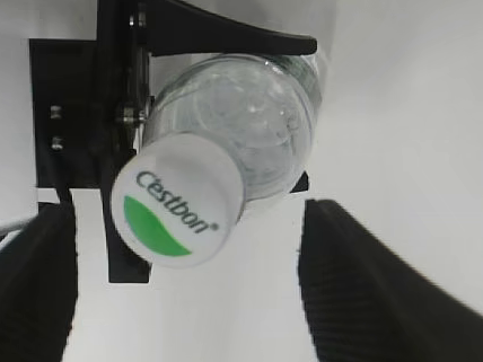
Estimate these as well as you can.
- you're the gripper. is the bottle less than 8cm from your fingertips? Reply YES or NO.
- YES
- Before grasping the white cap, what lateral and vertical alignment move is needed?
- left 0.3cm; up 0.6cm
